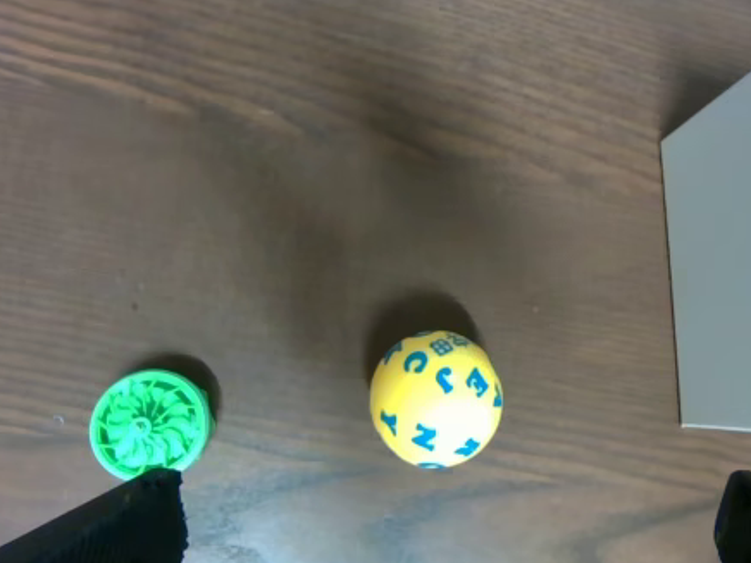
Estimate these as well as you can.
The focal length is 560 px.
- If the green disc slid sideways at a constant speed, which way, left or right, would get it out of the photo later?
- Right.
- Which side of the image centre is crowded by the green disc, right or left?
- Left.
